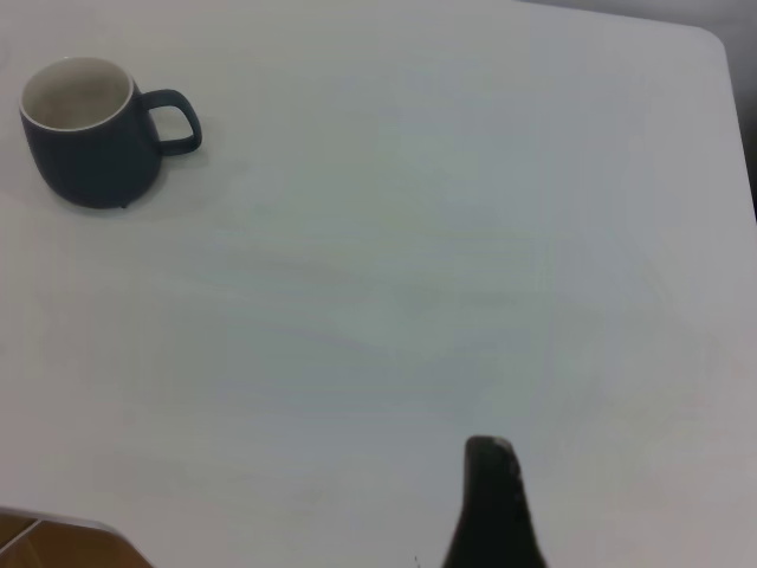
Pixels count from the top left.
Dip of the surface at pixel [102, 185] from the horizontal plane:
88 deg
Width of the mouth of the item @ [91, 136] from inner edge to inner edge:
7.2 centimeters
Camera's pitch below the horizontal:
58 deg
